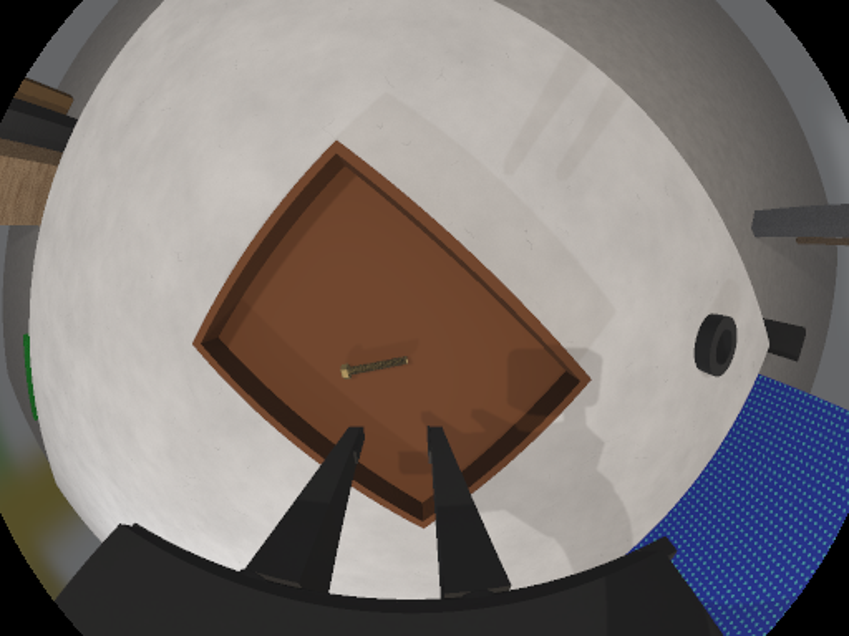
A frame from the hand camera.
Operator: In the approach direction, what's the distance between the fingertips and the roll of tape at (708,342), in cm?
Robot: Roughly 4.9 centimeters.
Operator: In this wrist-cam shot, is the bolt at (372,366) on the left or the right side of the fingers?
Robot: Left.
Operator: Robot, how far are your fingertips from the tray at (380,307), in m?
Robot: Roughly 0.074 meters.
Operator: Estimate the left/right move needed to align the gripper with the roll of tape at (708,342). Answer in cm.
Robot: Right by 24.3 centimeters.
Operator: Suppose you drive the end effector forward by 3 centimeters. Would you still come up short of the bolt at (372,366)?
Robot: Yes.
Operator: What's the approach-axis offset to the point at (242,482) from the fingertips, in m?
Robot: Roughly 0.060 meters.
